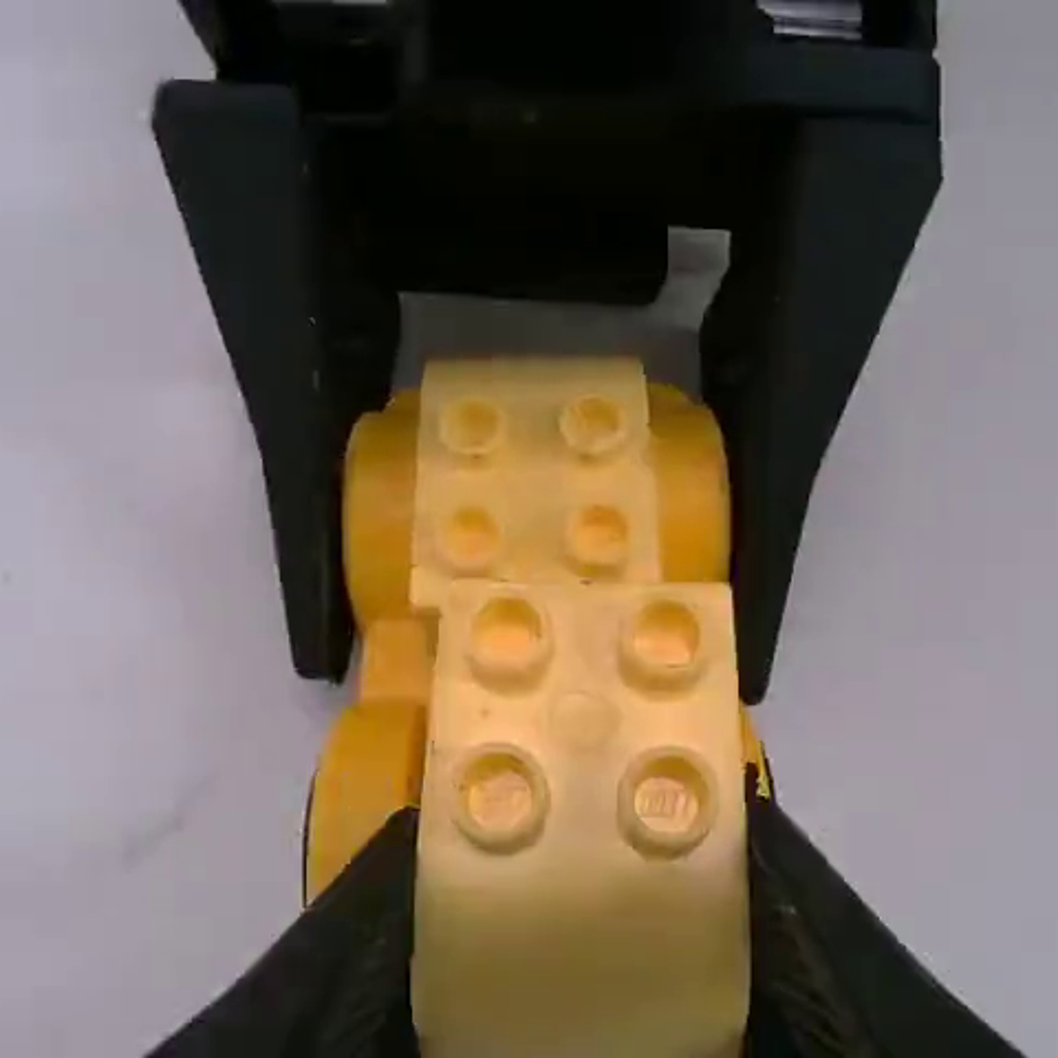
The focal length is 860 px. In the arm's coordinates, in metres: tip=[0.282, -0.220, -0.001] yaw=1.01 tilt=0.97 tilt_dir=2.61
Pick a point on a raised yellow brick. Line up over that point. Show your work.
Raised yellow brick: pixel (583, 929)
Where the gripper would land: (585, 849)
Gap right in the image ≈ 0.000 m
Gap up in the image ≈ -0.009 m
Image right, in the arm's axes = (cos(yaw), sin(yaw)) = (cos(1.01), sin(1.01)) = (0.532, 0.847)
Image up, in the arm's axes = (-sin(yaw), cos(yaw)) = (-0.847, 0.532)
Move = gap right * image right + gap up * image up = 0.000 * (0.532, 0.847) + (-0.009) * (-0.847, 0.532) = (0.008, -0.005) m
Target = tip + move = (0.282, -0.220) + (0.008, -0.005) = (0.290, -0.225) m
Distance to move = sqrt(0.008^2 + (-0.005)^2) = 0.009 m
Lined up already (within 0.02 m)? 0.009 < 0.02, so yes
